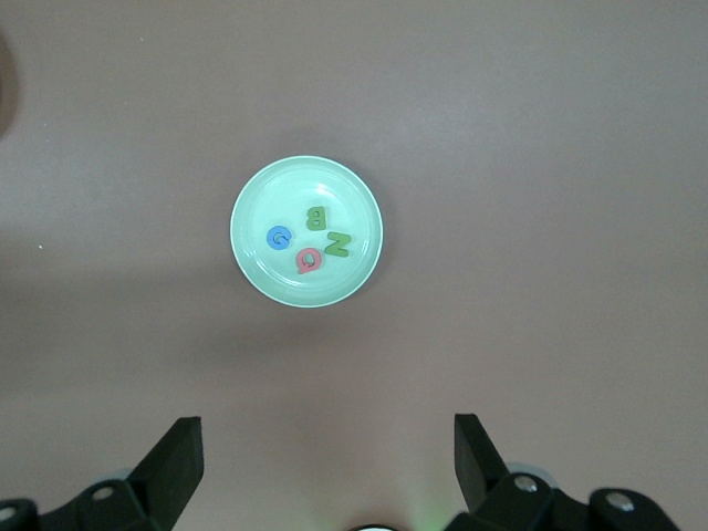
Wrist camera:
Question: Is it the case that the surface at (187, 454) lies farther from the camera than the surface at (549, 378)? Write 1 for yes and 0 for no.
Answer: 0

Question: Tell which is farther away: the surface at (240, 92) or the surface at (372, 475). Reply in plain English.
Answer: It would be the surface at (372, 475).

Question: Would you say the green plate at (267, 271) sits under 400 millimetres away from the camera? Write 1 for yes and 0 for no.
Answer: 0

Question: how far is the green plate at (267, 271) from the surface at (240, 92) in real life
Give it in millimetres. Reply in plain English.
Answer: roughly 235 millimetres

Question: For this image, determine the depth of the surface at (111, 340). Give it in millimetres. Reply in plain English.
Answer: Depth: 615 millimetres.

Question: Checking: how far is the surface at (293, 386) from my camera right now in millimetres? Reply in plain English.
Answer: Close to 623 millimetres.

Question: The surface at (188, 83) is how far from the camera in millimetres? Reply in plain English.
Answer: Estimated at 547 millimetres.

